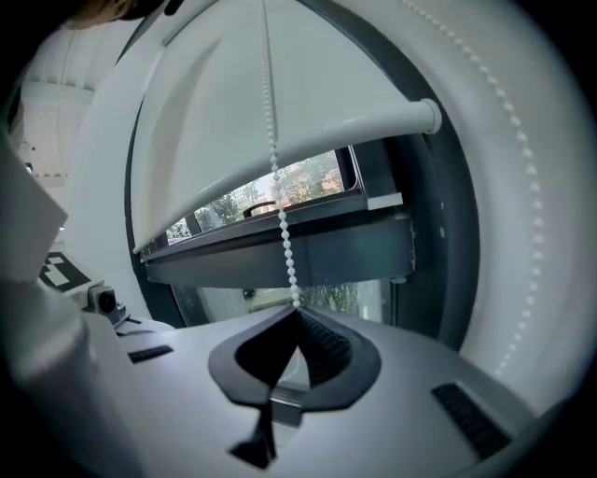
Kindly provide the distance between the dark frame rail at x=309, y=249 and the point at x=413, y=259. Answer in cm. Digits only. 11.4
